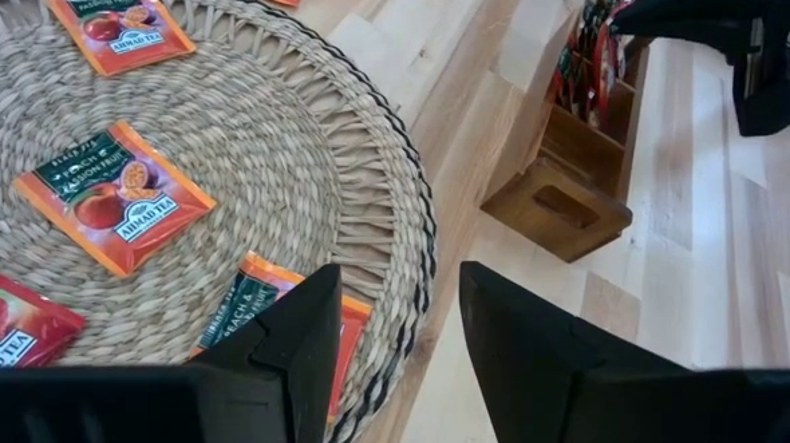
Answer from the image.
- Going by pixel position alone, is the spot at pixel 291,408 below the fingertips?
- Yes
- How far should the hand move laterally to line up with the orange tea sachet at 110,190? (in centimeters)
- Left: 14.5 cm
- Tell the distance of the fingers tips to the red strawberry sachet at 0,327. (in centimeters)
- Around 18.8 cm
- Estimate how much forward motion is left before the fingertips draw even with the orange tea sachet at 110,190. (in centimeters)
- Around 12.0 cm
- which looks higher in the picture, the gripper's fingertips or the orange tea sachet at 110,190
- The orange tea sachet at 110,190
